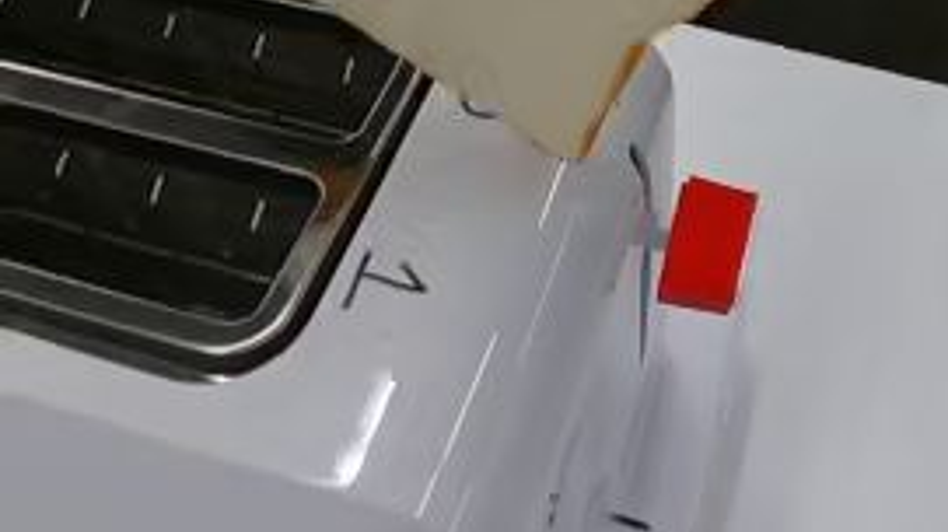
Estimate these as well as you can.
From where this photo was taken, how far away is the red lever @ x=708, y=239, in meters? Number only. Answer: 0.265
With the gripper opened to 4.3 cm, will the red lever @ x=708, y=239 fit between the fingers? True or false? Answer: True.
